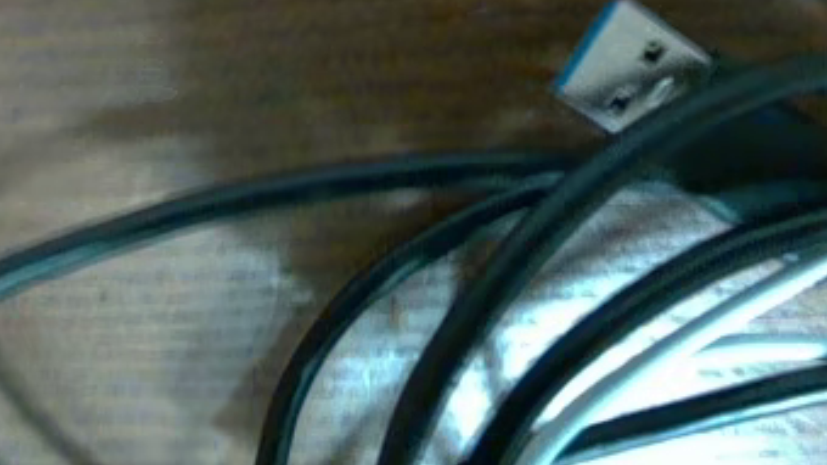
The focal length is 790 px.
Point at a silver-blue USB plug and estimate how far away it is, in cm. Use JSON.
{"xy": [633, 64], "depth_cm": 9.6}
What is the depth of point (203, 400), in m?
0.123
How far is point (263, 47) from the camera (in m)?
0.100
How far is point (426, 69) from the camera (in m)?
0.100
